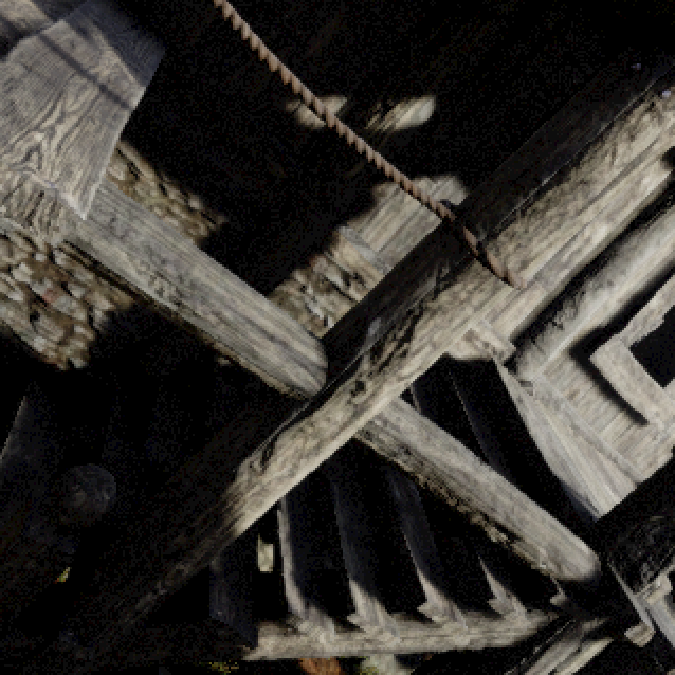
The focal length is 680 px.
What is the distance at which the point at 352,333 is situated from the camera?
2.93 metres

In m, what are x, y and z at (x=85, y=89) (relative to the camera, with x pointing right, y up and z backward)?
(-1.00, 0.99, -2.63)

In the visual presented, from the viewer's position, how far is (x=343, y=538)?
407 centimetres

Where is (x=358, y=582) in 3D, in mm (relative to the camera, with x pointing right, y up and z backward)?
(115, -1354, -3845)

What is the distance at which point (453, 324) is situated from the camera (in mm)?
2878

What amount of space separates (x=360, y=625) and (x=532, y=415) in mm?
2453

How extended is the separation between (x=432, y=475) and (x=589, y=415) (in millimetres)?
3803

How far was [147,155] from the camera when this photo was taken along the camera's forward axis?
447 cm

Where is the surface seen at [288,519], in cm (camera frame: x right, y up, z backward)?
(-30, -108, -414)

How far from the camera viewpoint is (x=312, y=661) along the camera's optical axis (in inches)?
217

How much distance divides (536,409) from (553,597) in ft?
6.77

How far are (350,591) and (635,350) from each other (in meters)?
8.35

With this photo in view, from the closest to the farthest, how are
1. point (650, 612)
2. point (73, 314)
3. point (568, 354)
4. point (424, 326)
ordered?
point (424, 326) < point (650, 612) < point (73, 314) < point (568, 354)

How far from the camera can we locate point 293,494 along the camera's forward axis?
4397 millimetres

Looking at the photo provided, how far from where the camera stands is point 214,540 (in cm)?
324

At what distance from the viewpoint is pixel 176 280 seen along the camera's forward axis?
8.49ft

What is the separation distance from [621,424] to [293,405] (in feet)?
15.8

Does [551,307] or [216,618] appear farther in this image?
[551,307]

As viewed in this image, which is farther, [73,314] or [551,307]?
[551,307]

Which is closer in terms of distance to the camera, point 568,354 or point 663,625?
point 663,625

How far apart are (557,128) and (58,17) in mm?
2343

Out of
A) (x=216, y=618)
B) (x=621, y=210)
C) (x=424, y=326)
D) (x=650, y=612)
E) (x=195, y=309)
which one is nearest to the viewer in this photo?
(x=195, y=309)

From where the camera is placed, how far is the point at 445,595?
155 inches
